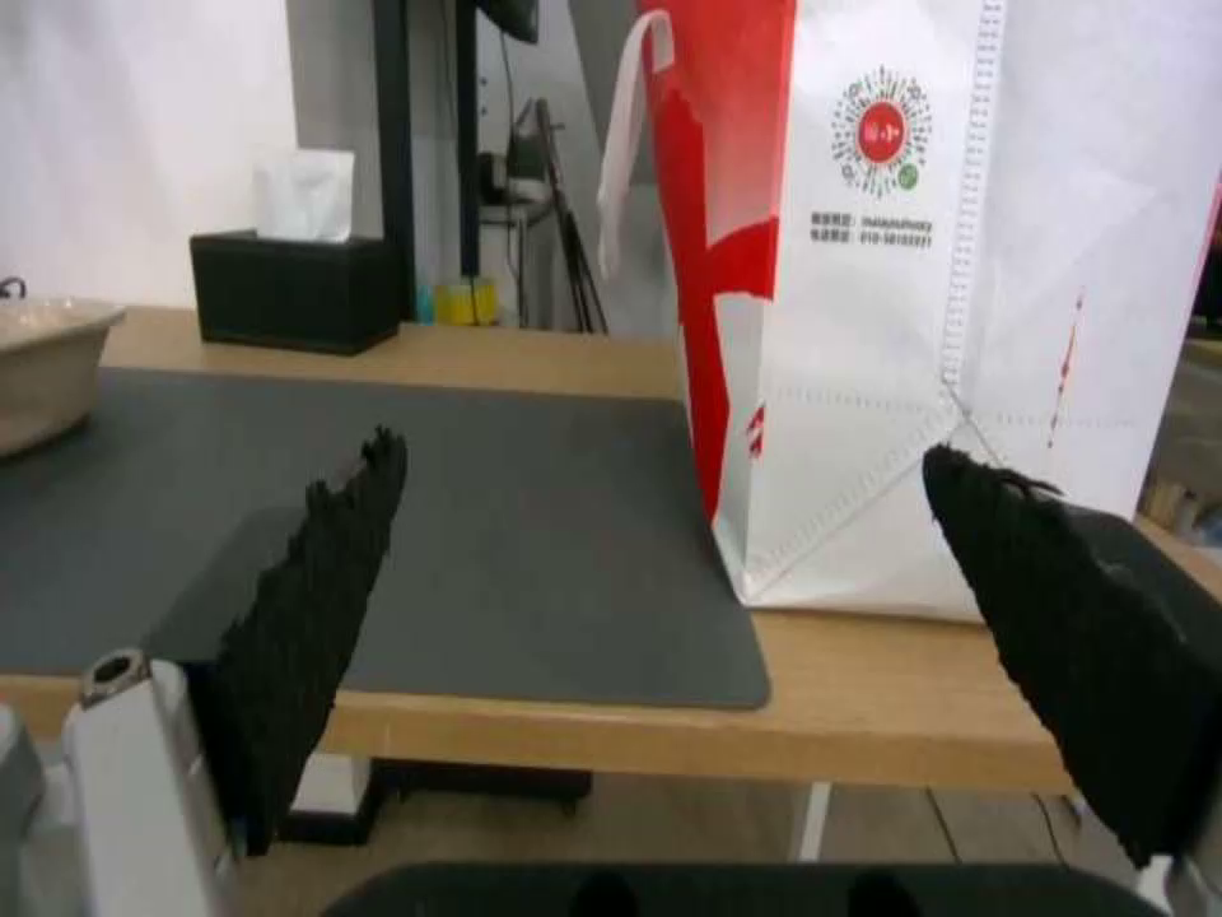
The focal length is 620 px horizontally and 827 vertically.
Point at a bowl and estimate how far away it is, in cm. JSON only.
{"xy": [32, 363], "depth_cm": 45.1}
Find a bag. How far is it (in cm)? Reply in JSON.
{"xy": [840, 382], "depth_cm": 32.4}
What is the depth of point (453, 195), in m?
1.513
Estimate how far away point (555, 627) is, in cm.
34.5
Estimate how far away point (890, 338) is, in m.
0.316
